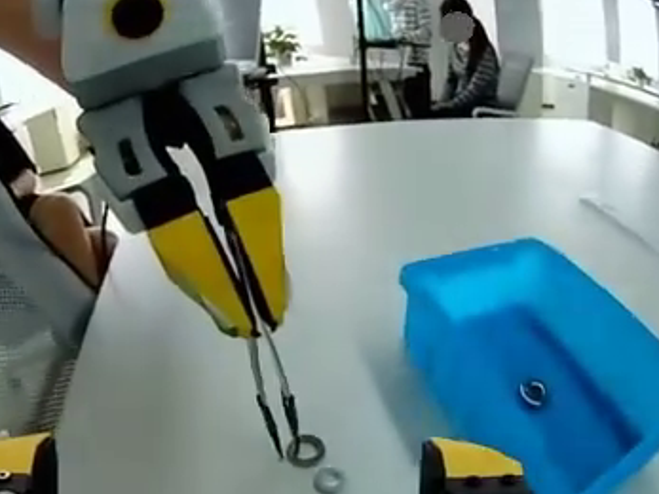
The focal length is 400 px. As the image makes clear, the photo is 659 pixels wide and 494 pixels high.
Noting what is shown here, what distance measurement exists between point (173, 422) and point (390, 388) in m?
0.12

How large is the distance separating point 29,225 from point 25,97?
4.43 metres

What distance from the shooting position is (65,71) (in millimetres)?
137

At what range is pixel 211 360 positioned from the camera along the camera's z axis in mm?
240

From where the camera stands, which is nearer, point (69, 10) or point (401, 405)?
point (69, 10)

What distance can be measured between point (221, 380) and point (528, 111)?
410.6cm

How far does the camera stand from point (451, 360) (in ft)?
0.63

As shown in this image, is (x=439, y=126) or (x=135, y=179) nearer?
(x=135, y=179)

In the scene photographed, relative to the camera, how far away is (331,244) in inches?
14.51

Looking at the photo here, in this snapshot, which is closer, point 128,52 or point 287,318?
point 128,52

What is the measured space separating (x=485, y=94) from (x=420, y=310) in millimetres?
2214

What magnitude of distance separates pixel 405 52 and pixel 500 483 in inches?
94.91

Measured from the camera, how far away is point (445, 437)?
188 mm

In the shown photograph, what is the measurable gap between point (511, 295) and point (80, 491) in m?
0.30

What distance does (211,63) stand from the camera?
0.576ft

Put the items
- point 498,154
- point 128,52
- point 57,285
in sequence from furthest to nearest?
point 498,154, point 57,285, point 128,52

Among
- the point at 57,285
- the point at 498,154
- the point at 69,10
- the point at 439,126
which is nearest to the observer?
the point at 69,10

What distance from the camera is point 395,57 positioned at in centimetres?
214.7

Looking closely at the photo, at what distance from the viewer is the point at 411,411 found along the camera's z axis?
205 mm

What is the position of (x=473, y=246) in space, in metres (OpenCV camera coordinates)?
(0.137, -0.002, 0.362)

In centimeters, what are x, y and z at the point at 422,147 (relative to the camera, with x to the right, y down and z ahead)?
(16.1, -16.6, 65.4)

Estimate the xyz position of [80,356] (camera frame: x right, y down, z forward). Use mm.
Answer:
(-172, 78, 235)

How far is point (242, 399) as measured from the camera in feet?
0.70
